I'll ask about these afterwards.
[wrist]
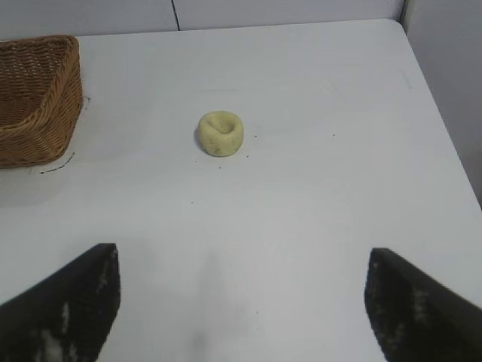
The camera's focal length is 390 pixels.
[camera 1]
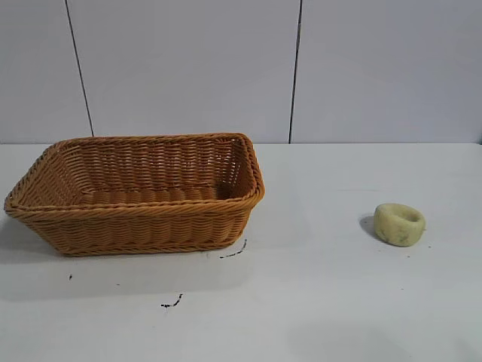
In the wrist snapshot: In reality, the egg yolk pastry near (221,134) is 0.060 meters wide.
